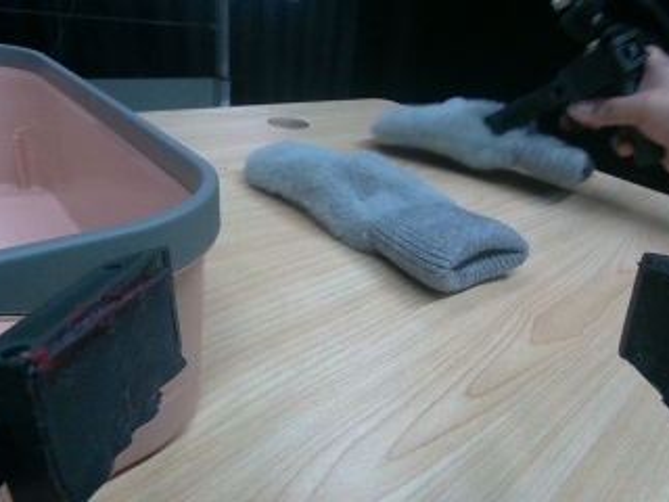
line length the surface at (x=218, y=475) to the surface at (x=559, y=99)	378 millimeters
range the surface at (x=471, y=400) to the surface at (x=611, y=461)	56 millimeters
viewer distance to the surface at (x=559, y=99)	374 millimeters
